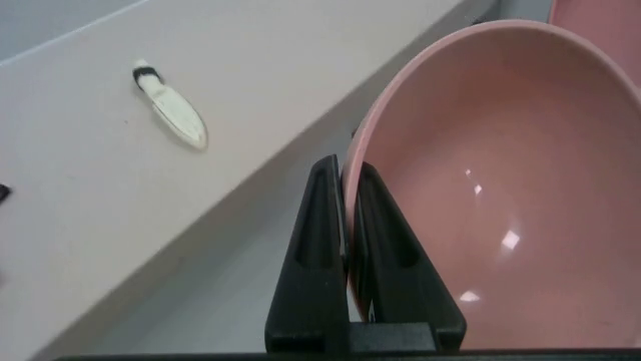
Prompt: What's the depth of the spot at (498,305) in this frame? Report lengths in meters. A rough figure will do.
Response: 0.15 m

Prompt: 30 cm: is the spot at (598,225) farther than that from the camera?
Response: nope

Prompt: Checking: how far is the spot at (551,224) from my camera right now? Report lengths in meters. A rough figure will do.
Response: 0.15 m

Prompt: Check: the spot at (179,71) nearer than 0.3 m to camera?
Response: nope

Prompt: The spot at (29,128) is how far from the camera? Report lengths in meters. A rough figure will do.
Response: 0.33 m

